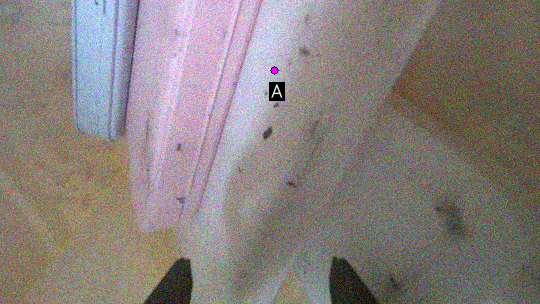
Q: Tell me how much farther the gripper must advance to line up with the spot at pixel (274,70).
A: Approx. 2.9 cm.
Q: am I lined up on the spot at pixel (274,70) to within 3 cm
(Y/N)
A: N
